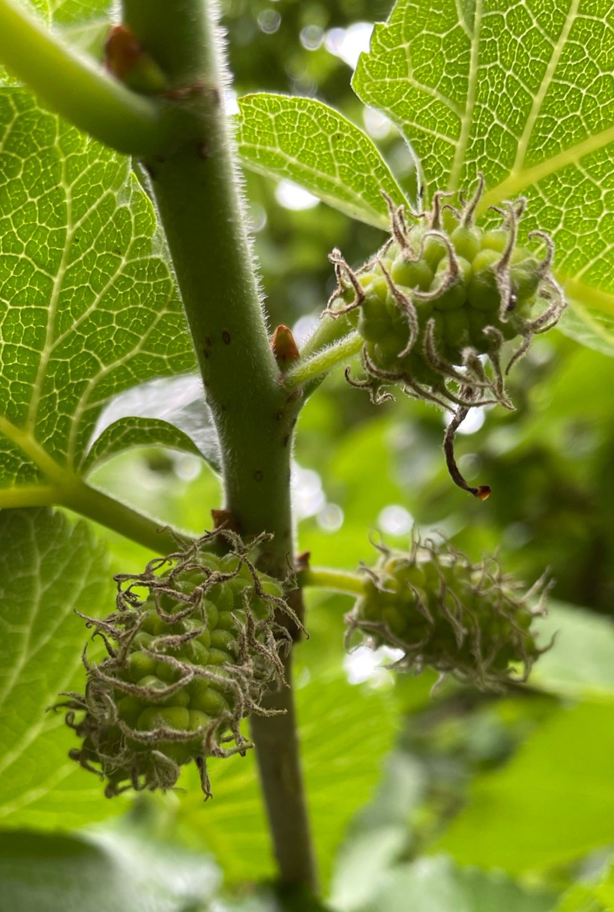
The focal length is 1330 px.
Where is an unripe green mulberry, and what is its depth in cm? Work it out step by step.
Pixel: (448, 308)
Edges: (380, 401), (522, 199)
Size in the image = sqrt((522 - 380)^2 + (401 - 199)^2) = 247 px
Real size ≈ 1.6 cm
Depth = focal length * real size / size in the image = 1330 * 1.6 / 247 = 8.6 cm
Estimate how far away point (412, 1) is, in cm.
10.1
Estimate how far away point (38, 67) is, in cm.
8.0
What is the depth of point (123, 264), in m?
0.100
